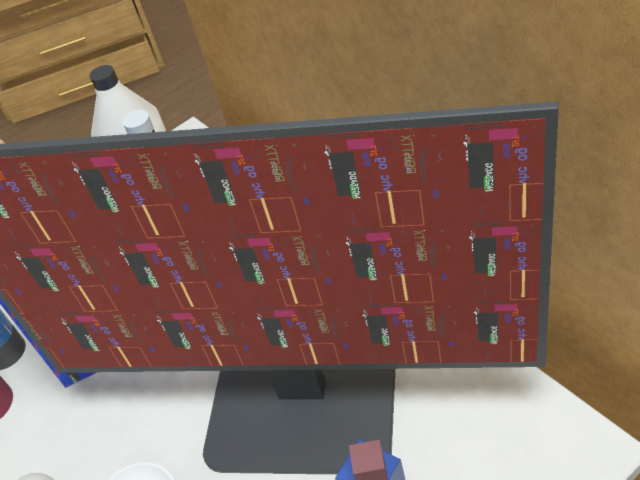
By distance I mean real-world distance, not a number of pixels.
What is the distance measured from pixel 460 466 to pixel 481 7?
47.9cm

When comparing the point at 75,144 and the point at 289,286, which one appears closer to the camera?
the point at 75,144

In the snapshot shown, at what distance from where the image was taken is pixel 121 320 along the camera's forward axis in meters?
0.839

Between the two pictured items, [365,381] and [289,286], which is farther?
[365,381]

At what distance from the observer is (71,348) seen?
89.1 cm

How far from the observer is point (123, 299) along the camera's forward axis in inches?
31.89

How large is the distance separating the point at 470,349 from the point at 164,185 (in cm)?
35.5

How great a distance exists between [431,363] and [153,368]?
1.035 feet

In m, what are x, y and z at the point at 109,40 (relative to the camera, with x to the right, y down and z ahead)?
(-0.726, -0.688, 2.741)

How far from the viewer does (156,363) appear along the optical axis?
35.31 inches

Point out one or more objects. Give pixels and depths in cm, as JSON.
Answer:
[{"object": "monitor", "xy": [288, 264], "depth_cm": 74.1}]

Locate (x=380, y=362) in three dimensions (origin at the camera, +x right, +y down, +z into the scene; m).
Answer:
(0.065, 0.131, 0.849)

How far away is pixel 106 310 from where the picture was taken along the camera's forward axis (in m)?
0.828

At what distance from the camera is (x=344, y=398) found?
934 millimetres

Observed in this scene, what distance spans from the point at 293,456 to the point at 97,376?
30.2cm

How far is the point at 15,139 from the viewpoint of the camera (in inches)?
107.95

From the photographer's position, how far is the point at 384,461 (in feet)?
2.315

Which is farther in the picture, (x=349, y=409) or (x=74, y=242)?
(x=349, y=409)
